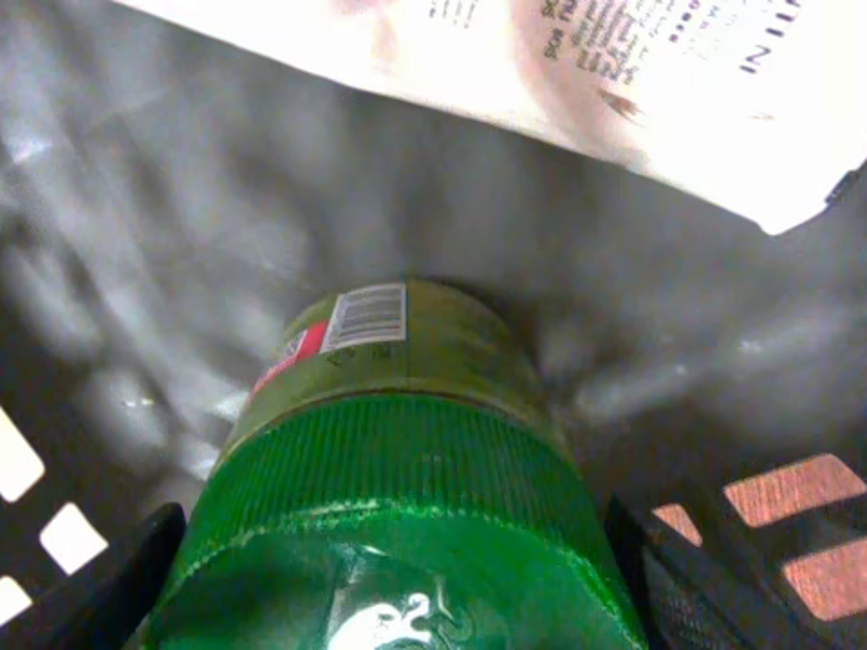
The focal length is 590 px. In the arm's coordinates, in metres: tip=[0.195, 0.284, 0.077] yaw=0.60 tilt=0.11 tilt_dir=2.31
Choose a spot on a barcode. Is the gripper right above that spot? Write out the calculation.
Barcode: pixel (369, 316)
Going straight down, the gripper lands at: (402, 380)
Error right in the picture ≈ -0.006 m
Error up in the picture ≈ 0.027 m
Picture right, in the arm's axes = (cos(yaw), sin(yaw)) = (cos(0.60), sin(0.60)) = (0.825, 0.565)
Picture up, in the arm's axes = (-sin(yaw), cos(yaw)) = (-0.565, 0.825)
Move = error right · picture right + error up · picture up = -0.006 · (0.825, 0.565) + 0.027 · (-0.565, 0.825) = (-0.020, 0.019) m
New position = tip + move = (0.195, 0.284) + (-0.020, 0.019) = (0.175, 0.303) m
Length of the move = √((-0.020)² + 0.019²) = 0.028 m
Lined up (within 0.02 m)? 0.028 ≥ 0.02, so no
